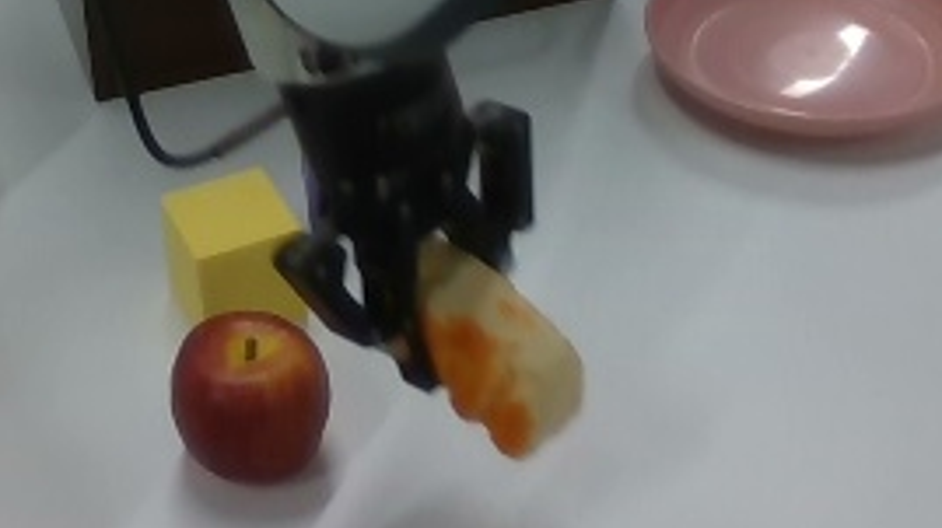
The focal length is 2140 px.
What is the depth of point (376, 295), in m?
0.964
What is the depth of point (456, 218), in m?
0.969
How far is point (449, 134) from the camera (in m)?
0.912
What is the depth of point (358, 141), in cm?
90.0
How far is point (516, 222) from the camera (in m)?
0.977
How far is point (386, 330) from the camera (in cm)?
95.2
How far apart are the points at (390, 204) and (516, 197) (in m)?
0.075
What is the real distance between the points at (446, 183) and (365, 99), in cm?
7.5
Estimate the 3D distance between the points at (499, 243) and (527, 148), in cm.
4.5
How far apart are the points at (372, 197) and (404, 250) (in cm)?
2.9
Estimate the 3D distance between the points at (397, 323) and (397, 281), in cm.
2.2
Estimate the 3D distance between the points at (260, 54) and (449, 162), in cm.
11.4
